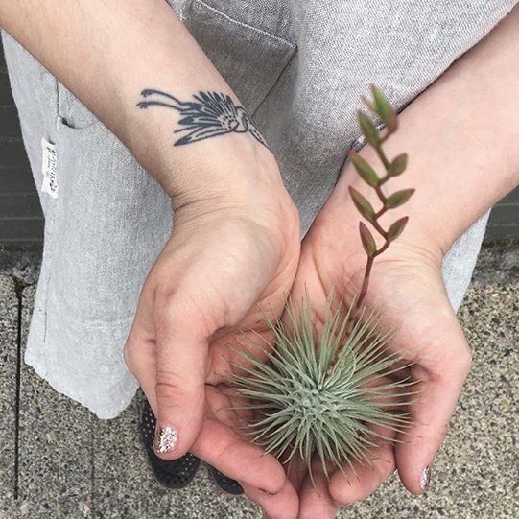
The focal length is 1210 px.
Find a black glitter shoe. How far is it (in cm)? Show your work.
Location: (160, 465)
Edges: (143, 397), (184, 486)
Span in pixels = √((184 - 143)² + (486 - 397)²) = 98 px
True span ≈ 12.5 cm
Distance from the camera = focal length · true span / span in pixels = 1210 · 12.5 / 98 = 154.3 cm
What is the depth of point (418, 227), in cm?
109.7
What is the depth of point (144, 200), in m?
1.183
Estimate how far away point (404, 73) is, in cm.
109.6
